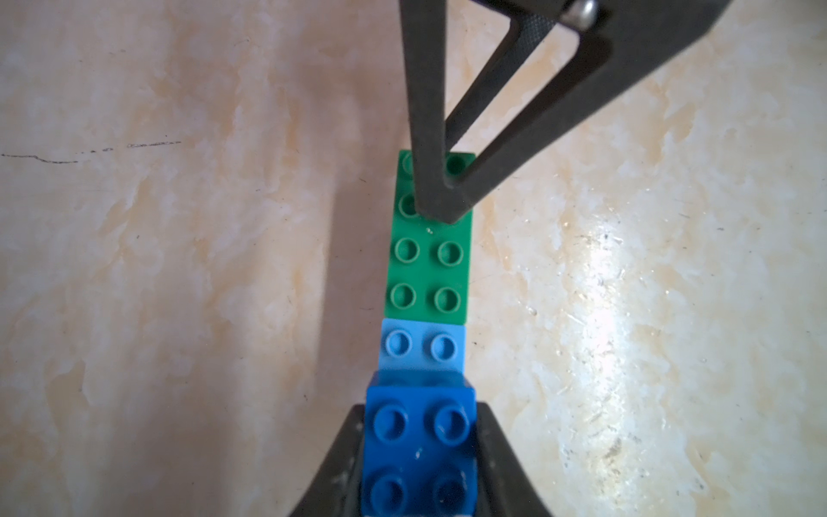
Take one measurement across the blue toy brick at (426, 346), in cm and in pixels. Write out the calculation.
Actual size ≈ 2.9 cm
Edge pixels: (381, 343), (465, 349)
Size in the image = √((465 - 381)² + (349 - 343)²) = 84 px
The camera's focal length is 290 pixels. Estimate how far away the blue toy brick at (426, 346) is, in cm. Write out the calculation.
Distance from the camera = focal length · actual size / size in the image = 290 · 2.9 / 84 = 10.0 cm
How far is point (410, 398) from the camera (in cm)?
8.1
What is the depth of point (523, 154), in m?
0.084
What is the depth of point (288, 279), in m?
0.193
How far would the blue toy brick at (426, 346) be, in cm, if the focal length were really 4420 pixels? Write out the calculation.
Distance from the camera = focal length · actual size / size in the image = 4420 · 2.9 / 84 = 152.6 cm
